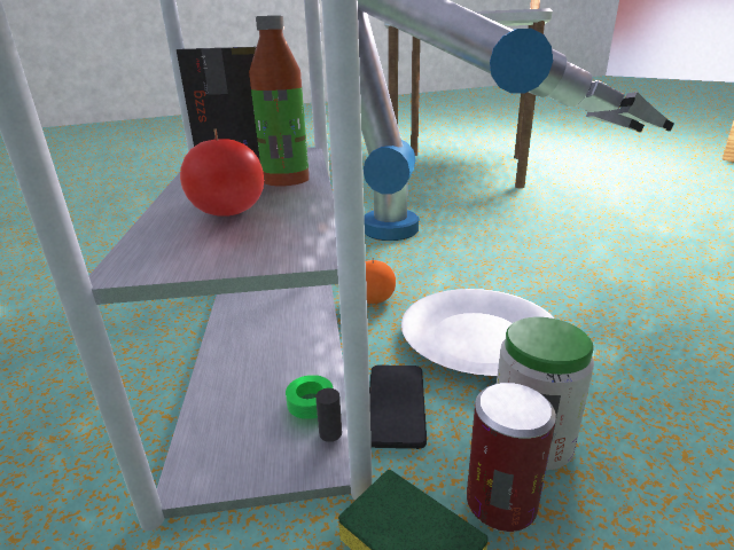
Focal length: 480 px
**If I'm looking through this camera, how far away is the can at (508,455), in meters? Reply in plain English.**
Roughly 0.390 meters.

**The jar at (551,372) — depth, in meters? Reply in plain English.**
Around 0.438 meters.

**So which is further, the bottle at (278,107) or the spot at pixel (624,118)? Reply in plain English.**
The more distant is the spot at pixel (624,118).

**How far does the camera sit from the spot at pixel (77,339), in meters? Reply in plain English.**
Maybe 0.351 meters.

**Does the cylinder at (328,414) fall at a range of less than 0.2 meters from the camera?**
no

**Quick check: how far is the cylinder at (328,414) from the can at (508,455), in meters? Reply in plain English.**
That's roughly 0.192 meters.

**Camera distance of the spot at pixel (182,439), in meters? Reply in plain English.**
0.529 meters.

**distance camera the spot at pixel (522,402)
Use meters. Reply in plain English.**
Approximately 0.409 meters.

